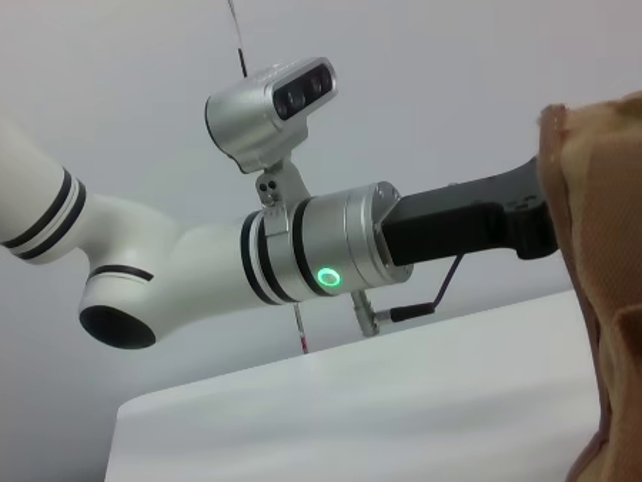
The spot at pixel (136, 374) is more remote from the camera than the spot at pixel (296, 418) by 17cm.
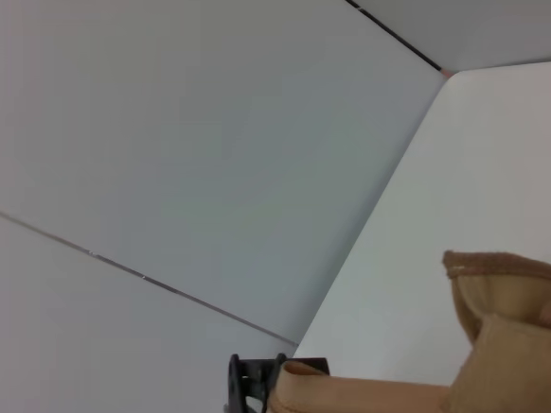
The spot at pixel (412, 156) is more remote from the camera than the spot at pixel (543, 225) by 23cm.
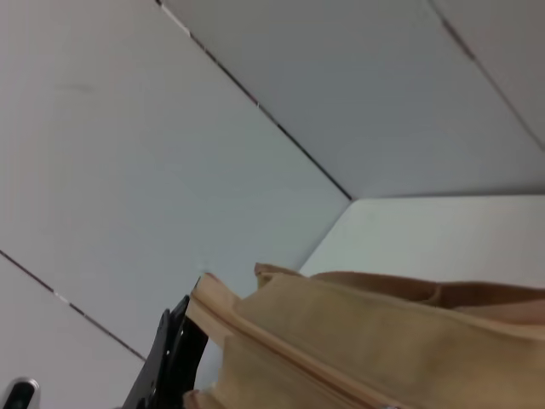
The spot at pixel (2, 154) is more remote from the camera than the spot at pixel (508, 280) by 22cm.
